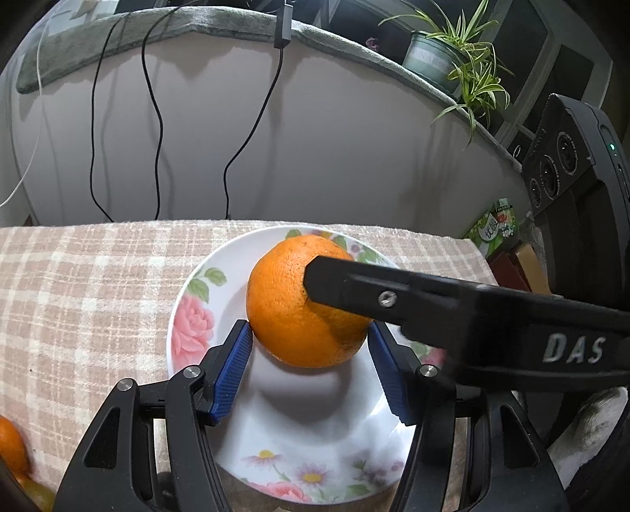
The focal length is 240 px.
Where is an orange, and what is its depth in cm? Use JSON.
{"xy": [305, 333], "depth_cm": 10.2}
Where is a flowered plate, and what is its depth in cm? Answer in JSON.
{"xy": [302, 436], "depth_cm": 10.8}
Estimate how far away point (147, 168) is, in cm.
29.1
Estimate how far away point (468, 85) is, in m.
0.216
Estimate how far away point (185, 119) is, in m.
0.258
